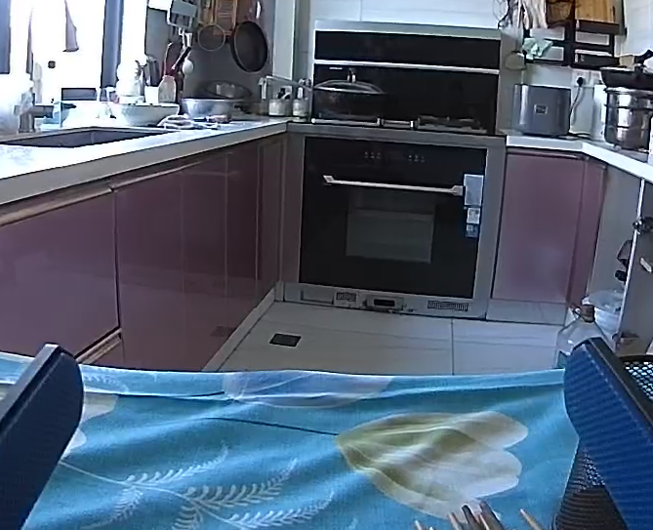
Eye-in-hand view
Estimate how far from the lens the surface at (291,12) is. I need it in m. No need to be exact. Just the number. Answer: 2.7
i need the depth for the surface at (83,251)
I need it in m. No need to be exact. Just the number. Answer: 1.1
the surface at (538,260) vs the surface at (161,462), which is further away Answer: surface at (538,260)
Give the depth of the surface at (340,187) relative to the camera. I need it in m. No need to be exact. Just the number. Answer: 2.5
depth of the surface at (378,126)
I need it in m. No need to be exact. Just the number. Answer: 2.4
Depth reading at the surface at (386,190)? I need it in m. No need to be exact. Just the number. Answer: 2.4
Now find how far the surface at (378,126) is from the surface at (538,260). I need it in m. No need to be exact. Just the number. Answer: 0.9
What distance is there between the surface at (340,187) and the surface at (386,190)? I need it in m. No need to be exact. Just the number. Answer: 0.2
